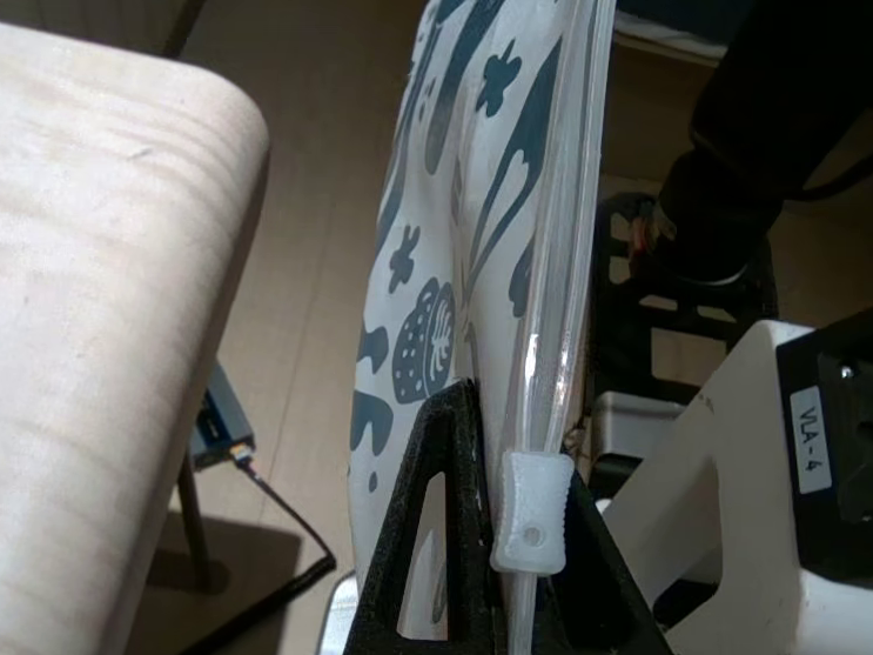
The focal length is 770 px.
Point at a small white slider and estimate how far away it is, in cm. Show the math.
Location: (530, 513)
Endpoints: (527, 574), (538, 452)
Size in pixels = √((538 - 527)² + (574 - 452)²) = 122 px
Actual size ≈ 1.5 cm
Depth = focal length × actual size / size in pixels = 770 × 1.5 / 122 = 9.5 cm
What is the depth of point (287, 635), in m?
0.986
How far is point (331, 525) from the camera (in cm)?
108.1
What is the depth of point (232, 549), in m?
1.021
